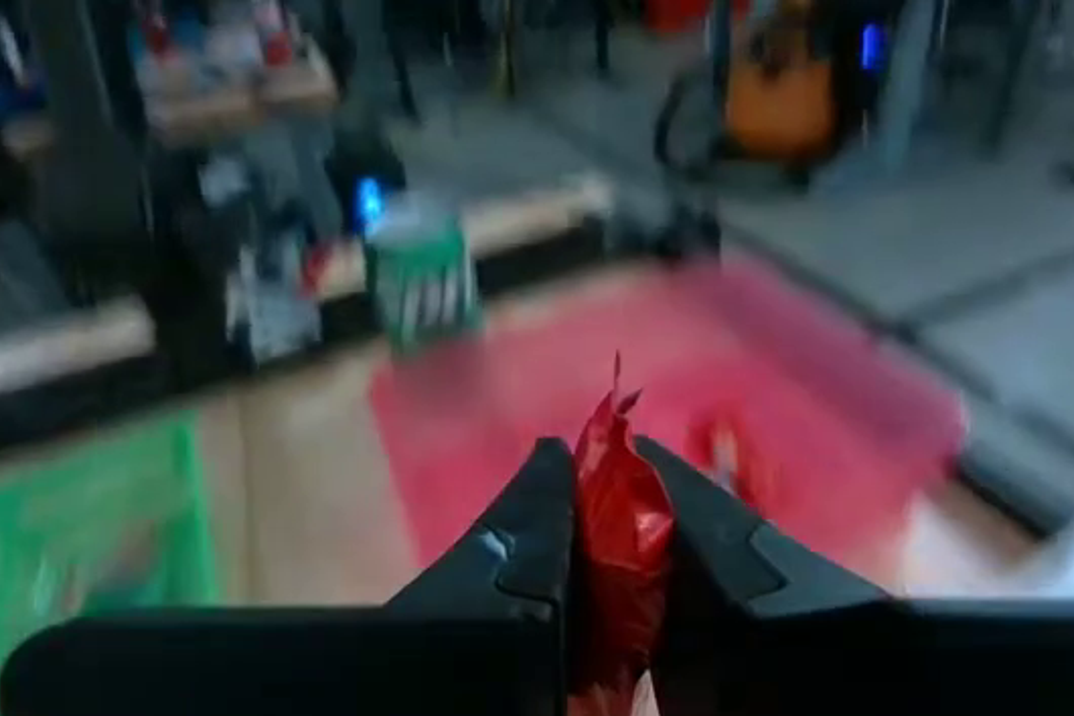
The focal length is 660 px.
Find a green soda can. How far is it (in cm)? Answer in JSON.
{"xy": [418, 256], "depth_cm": 37.9}
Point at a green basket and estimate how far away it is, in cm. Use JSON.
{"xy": [80, 538], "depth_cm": 35.5}
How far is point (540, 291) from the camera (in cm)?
54.3
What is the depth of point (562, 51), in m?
4.509
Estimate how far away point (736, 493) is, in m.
0.334
